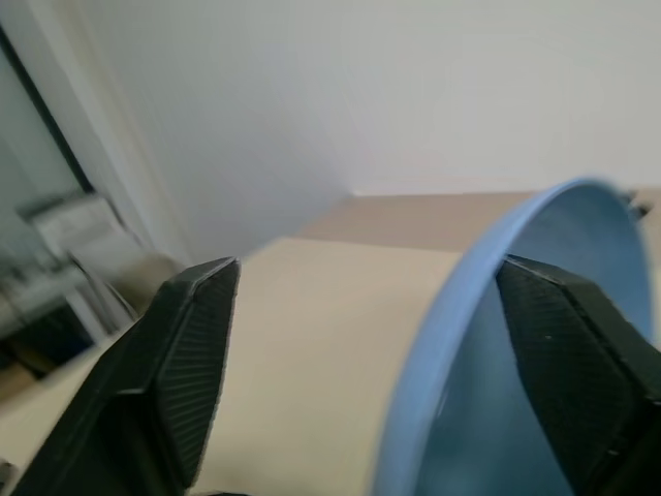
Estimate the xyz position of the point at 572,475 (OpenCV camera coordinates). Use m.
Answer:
(0.043, 0.040, 0.070)

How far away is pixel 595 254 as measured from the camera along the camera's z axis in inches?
5.92

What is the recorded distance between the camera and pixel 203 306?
0.250 feet

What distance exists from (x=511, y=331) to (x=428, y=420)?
1.15 inches

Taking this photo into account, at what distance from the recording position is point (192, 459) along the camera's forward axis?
0.070 meters

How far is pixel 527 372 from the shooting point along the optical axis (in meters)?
0.084

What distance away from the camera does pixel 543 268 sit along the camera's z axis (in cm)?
8.3

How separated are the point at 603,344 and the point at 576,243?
0.321ft

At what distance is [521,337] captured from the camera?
86mm

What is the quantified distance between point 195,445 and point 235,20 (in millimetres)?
906

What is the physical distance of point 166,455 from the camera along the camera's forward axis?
6.3cm

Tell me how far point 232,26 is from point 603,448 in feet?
3.053

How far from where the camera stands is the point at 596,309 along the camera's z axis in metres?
0.068

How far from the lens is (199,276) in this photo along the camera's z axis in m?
0.079

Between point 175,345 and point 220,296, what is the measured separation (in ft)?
0.078

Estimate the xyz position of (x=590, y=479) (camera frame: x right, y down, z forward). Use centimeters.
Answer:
(4.4, 3.8, 6.6)

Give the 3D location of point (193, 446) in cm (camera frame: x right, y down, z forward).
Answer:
(-2.3, 3.5, 7.0)
